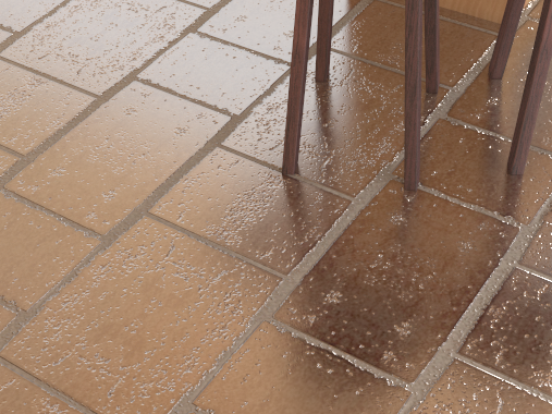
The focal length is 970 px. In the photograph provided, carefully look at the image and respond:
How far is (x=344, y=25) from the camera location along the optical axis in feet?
9.52

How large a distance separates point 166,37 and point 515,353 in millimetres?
1466

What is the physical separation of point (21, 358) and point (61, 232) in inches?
15.2

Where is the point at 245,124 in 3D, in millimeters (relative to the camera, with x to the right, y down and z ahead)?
(-81, -217, 2572)

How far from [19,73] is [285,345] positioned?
4.20ft

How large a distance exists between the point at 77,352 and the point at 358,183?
2.65 ft

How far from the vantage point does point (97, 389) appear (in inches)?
76.7

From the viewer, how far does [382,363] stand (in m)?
1.97

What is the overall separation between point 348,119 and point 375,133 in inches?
3.5

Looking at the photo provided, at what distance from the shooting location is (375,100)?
2.63 m

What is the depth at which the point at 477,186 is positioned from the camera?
236 cm

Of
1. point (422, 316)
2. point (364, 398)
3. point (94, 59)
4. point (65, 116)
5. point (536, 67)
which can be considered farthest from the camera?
point (94, 59)

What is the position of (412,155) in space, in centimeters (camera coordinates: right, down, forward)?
(32, -12, 230)

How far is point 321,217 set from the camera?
2300 millimetres

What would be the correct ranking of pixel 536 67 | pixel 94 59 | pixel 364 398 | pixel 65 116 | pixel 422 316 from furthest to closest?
1. pixel 94 59
2. pixel 65 116
3. pixel 536 67
4. pixel 422 316
5. pixel 364 398

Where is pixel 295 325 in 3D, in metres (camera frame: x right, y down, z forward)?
(0.04, 0.25, 2.06)

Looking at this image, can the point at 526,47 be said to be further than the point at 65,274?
Yes

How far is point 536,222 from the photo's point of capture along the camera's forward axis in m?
2.26

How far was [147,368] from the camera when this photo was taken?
6.50 ft

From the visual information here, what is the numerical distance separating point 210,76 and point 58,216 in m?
0.66

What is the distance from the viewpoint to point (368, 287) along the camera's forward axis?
213 centimetres

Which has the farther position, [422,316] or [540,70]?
[540,70]

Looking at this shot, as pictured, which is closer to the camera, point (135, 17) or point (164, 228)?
point (164, 228)
